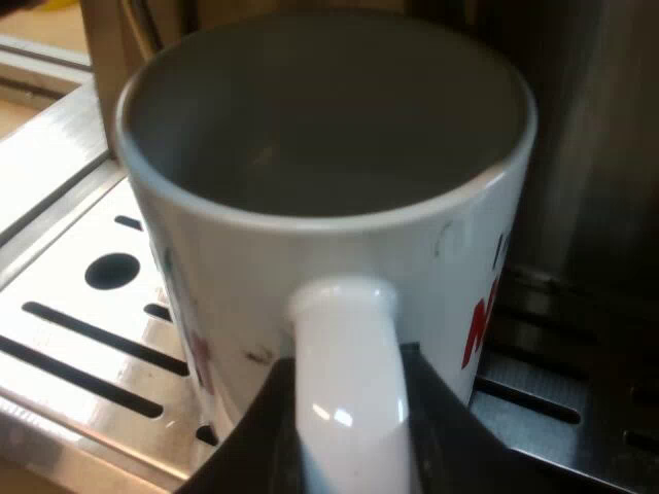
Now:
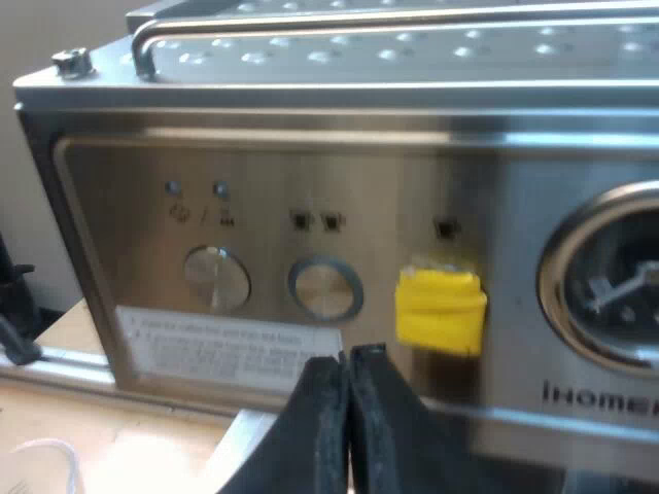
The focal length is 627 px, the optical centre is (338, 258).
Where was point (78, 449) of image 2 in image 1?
out of view
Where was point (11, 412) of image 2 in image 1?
out of view
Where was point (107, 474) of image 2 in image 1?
out of view
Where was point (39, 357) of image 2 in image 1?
out of view
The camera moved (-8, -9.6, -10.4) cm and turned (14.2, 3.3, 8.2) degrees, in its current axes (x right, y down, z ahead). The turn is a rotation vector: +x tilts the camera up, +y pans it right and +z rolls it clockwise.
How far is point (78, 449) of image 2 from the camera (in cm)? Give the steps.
Match in image 1: out of view, so can't triangulate
Depth by eye ≈ 49.1 cm
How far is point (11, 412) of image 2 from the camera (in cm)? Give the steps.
Match in image 1: out of view, so can't triangulate
Depth by eye ≈ 53.3 cm
